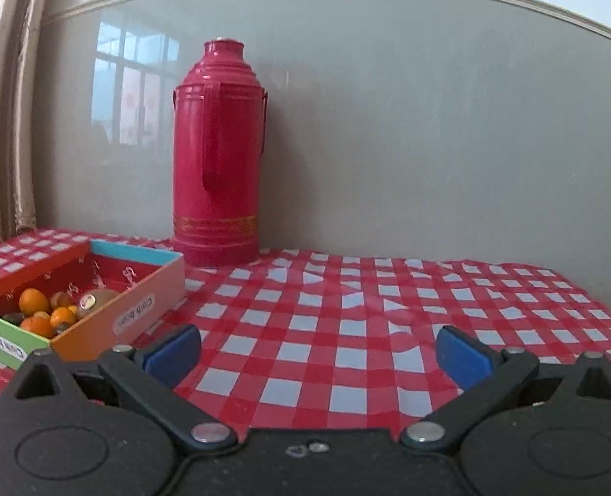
Can you tell how far point (350, 30) is from the camera? (in cm) Tell me briefly.
Answer: 57.6 centimetres.
distance from camera to point (415, 204)? (in cm) Tell me briefly.
Answer: Point (415, 204) sits about 64.3 centimetres away.
From the camera's point of view, which is nearer: point (464, 482) or point (279, 183)? Tell me briefly.
Answer: Point (464, 482).
Point (474, 16) vs point (551, 227), which is nearer the lens? Tell me briefly.
Answer: It looks like point (474, 16) is nearer.
